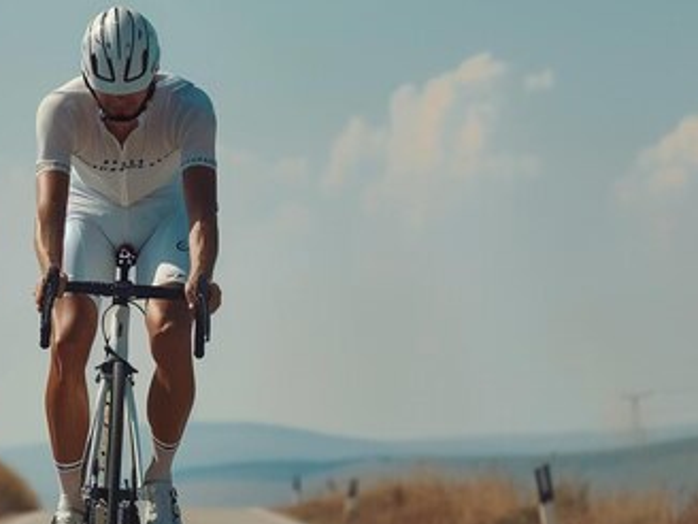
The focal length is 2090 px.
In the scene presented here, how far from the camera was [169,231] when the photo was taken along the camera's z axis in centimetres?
1026

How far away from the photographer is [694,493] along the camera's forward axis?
22.8 metres

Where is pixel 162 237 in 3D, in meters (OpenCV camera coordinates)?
(-0.91, -0.12, 10.24)

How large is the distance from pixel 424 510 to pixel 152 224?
84.3 feet

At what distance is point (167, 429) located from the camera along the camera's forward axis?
34.0 ft

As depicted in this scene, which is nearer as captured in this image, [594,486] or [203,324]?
[203,324]

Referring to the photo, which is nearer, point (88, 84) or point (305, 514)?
point (88, 84)

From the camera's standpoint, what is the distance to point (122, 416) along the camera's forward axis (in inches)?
391

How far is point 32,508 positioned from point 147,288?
48.7 meters

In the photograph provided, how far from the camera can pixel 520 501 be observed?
31740mm

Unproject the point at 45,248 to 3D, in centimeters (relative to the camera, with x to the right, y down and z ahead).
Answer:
(-143, -7, 980)

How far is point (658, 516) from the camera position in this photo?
23880mm

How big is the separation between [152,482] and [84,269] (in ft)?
3.59

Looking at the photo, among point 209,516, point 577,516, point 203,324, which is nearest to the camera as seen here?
point 203,324

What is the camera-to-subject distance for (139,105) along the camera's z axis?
9.85 metres

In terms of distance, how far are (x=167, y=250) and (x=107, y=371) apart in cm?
67

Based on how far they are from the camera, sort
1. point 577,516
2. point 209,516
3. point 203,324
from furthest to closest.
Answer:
point 209,516 → point 577,516 → point 203,324

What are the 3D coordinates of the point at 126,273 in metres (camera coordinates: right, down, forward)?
(-1.10, 0.06, 10.32)

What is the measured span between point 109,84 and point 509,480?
25701mm

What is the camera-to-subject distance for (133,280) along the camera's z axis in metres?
10.4

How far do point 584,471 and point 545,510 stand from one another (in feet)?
16.6

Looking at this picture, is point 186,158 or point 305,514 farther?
point 305,514

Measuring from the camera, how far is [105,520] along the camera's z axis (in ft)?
32.2
